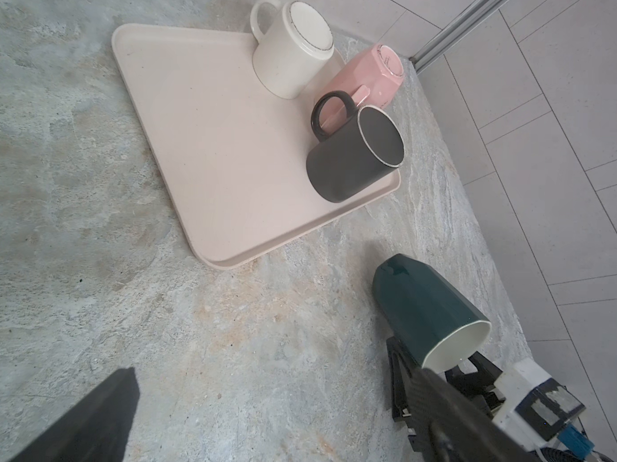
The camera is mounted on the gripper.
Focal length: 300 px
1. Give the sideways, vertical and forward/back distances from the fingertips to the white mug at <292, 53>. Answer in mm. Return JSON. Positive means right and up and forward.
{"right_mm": 21, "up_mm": 82, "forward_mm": 345}
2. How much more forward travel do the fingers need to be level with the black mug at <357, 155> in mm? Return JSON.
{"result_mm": 263}
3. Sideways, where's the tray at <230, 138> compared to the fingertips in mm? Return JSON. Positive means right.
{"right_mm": -54}
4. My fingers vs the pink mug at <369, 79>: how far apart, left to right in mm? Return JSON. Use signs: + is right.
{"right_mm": 120}
